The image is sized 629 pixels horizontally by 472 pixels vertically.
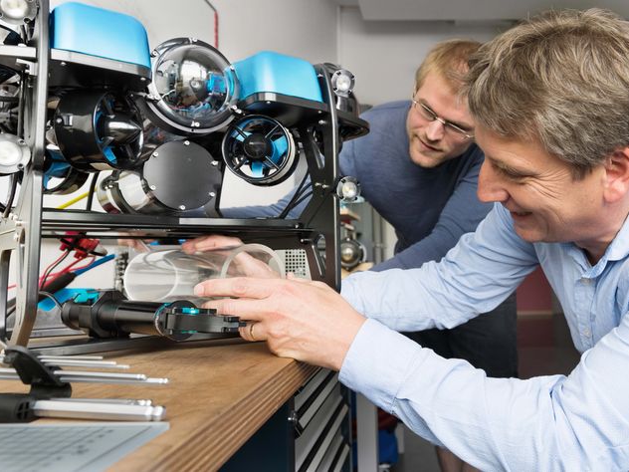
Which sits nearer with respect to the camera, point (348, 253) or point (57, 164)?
point (57, 164)

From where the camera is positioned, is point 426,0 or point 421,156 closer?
point 421,156

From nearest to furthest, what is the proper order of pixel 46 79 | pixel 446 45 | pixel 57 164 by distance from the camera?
pixel 46 79, pixel 57 164, pixel 446 45

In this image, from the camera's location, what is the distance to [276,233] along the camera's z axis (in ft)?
2.93

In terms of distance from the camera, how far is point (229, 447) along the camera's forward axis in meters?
0.43

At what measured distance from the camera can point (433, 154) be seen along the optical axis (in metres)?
1.50

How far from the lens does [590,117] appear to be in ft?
2.38

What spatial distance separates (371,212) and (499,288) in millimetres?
3420

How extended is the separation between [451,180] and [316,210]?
810 mm

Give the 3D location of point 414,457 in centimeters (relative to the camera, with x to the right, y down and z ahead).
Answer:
(43, 95, 239)

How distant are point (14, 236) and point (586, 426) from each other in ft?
2.22

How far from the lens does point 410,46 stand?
16.7 feet

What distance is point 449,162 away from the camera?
1569 millimetres

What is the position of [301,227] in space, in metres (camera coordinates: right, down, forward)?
(-0.02, -0.01, 0.89)

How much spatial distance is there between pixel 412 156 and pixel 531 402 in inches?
38.0

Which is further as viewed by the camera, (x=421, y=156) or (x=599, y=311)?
(x=421, y=156)

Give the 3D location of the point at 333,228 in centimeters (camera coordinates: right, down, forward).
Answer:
(3, -1, 89)

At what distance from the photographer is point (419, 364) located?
0.71 meters

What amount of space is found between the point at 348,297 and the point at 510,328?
914 mm

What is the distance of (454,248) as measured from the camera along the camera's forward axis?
116 centimetres

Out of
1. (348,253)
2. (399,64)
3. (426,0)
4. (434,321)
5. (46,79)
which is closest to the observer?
(46,79)

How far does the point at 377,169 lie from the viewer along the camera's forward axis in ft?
5.34

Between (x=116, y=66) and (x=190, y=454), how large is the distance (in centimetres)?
45
